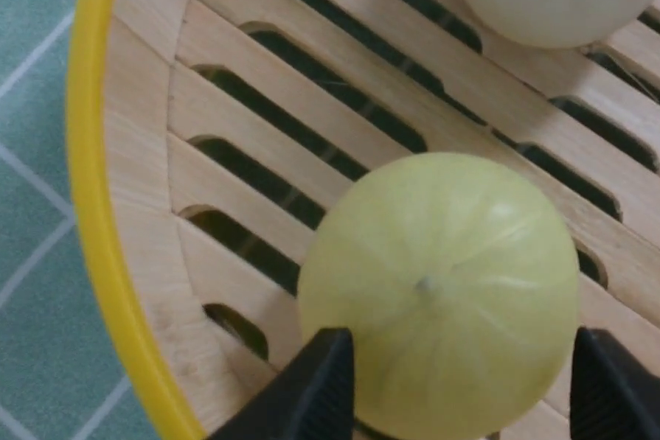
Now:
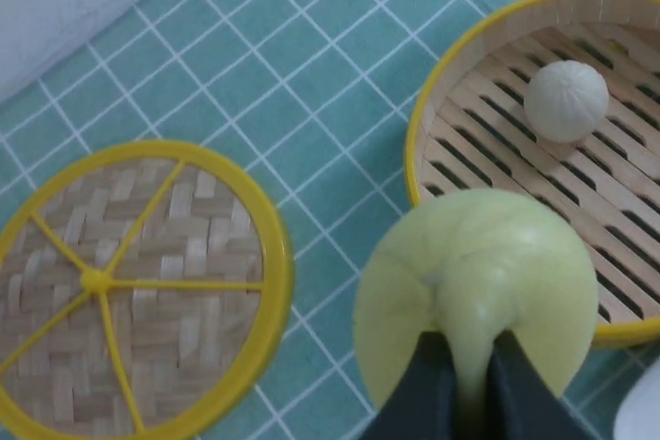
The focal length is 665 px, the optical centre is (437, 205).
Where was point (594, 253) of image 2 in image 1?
out of view
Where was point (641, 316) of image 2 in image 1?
out of view
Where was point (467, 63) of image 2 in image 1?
out of view
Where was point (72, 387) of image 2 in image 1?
out of view
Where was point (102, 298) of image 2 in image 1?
out of view
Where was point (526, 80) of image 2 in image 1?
out of view
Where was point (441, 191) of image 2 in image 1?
[235, 224]
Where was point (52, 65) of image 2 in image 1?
out of view
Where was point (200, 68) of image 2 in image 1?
out of view
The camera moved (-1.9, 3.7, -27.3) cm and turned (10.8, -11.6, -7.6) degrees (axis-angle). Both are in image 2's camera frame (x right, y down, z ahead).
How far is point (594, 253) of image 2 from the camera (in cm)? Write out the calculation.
Same point in image 1: out of view, so can't triangulate
Depth ≈ 39.5 cm
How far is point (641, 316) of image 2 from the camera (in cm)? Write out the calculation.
Same point in image 1: out of view, so can't triangulate
Depth ≈ 38.4 cm
